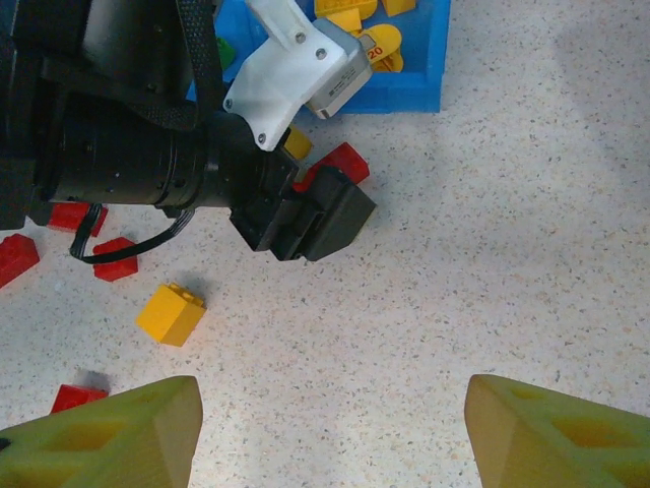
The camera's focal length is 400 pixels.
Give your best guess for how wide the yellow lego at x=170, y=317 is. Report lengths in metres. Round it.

Approx. 0.04 metres.

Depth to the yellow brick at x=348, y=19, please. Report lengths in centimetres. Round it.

Approx. 38 centimetres.

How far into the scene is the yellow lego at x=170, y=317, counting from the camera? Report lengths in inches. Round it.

Approx. 12 inches.

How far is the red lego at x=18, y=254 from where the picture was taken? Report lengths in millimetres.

Approx. 390 millimetres.

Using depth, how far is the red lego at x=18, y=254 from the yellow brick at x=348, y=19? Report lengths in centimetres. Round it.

Approx. 40 centimetres.

